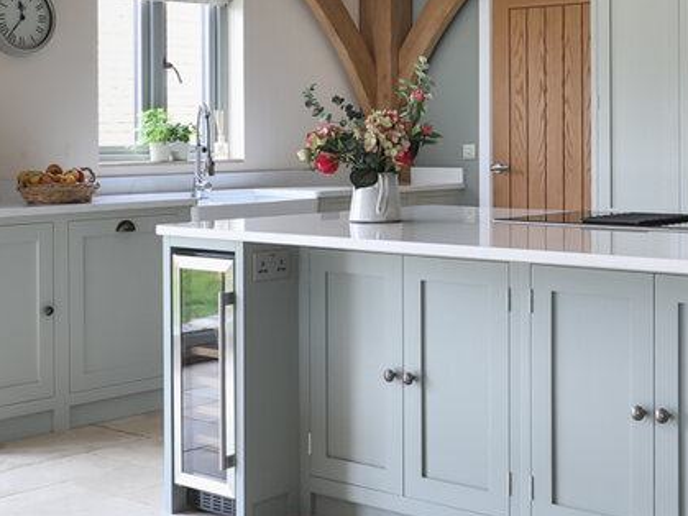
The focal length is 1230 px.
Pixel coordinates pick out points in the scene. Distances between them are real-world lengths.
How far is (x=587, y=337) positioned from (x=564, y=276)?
173 mm

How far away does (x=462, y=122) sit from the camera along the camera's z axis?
7245mm

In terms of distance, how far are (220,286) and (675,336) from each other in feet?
5.07

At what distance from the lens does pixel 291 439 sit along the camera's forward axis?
402 centimetres

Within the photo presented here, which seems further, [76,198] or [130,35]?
[130,35]

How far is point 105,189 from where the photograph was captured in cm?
624

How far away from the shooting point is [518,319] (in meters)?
3.36

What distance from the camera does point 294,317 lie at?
4.01m

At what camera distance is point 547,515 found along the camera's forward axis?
10.9 ft

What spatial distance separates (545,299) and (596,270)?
0.62 feet

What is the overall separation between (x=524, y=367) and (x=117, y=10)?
3.85m

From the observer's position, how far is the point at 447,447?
3580mm

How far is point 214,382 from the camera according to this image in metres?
4.00

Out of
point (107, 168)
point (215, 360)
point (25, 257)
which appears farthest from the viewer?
point (107, 168)

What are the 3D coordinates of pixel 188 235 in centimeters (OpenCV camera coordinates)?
(-49, -7, 407)

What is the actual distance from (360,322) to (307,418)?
0.40 meters

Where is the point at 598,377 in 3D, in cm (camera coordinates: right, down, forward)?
(67, 31, 319)

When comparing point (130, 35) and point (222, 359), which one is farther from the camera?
point (130, 35)

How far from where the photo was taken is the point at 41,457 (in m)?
5.06

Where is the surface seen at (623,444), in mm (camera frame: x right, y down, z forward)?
(722, 486, 3139)

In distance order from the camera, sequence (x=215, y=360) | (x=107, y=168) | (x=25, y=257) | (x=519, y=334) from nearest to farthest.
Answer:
(x=519, y=334) < (x=215, y=360) < (x=25, y=257) < (x=107, y=168)

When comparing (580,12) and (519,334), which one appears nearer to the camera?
(519,334)

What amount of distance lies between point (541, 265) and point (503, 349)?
0.27 meters
